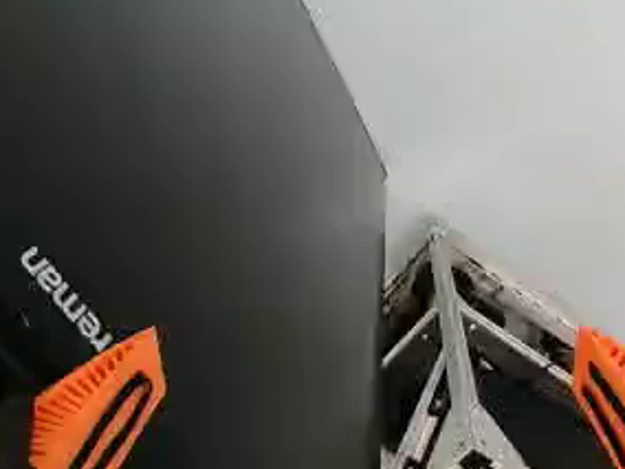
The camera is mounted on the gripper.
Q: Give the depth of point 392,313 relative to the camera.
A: 96.6 cm
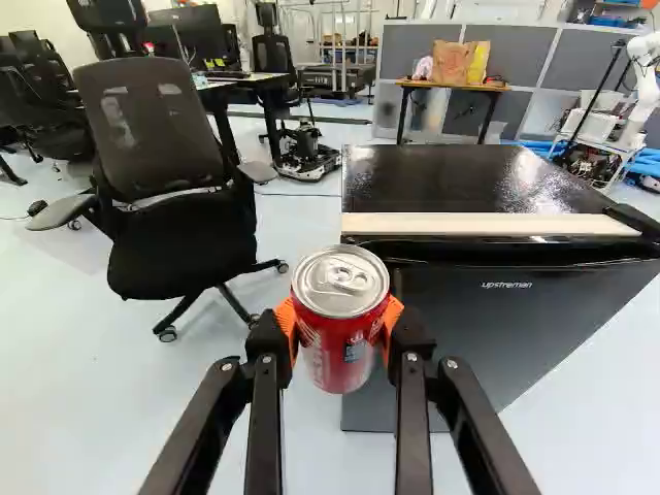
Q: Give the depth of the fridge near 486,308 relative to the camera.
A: 39.0 cm
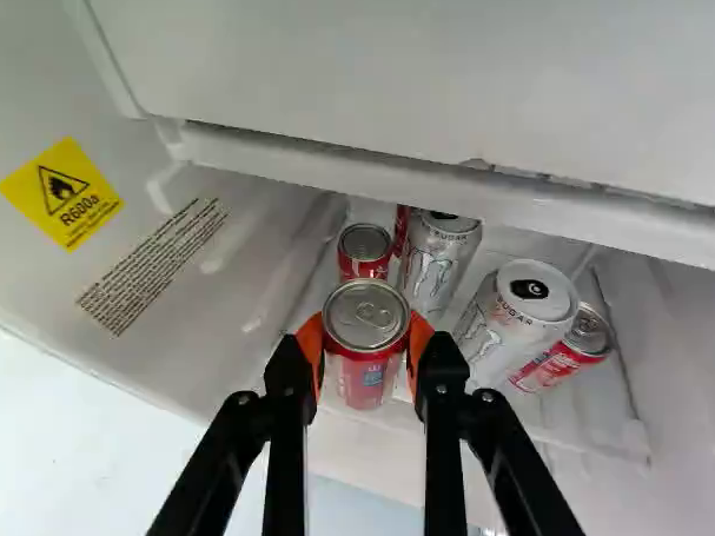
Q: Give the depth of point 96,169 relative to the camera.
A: 11.1 cm
